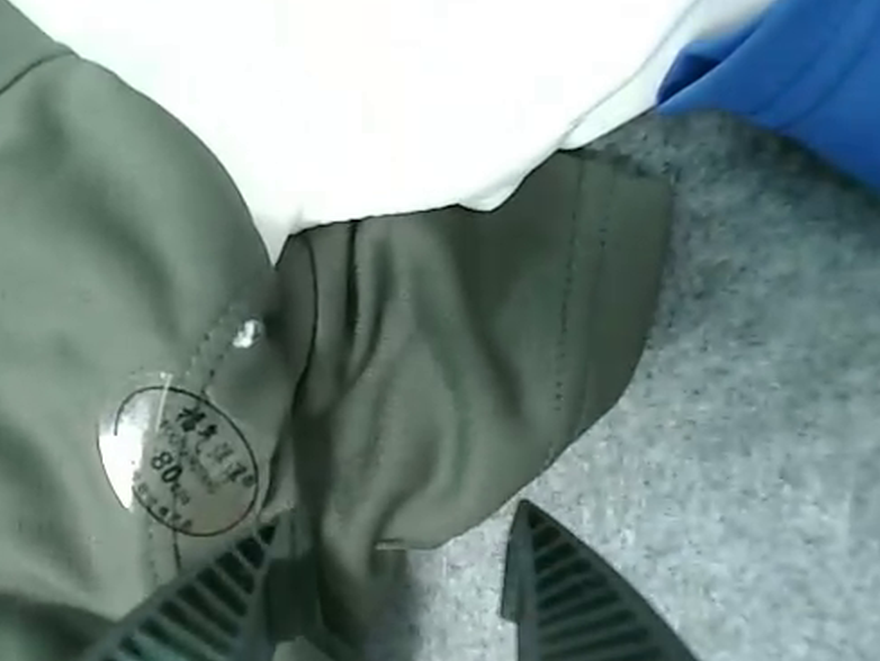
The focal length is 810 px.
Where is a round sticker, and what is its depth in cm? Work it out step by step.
Location: (191, 465)
Edge pixels: (112, 423), (255, 500)
Size in pixels = sqrt((255 - 112)^2 + (500 - 423)^2) = 162 px
Physical size: about 2.9 cm
Depth = focal length * physical size / size in pixels = 810 * 2.9 / 162 = 14.5 cm
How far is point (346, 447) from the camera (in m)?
0.18
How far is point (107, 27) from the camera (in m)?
0.15
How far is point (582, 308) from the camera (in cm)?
16.4
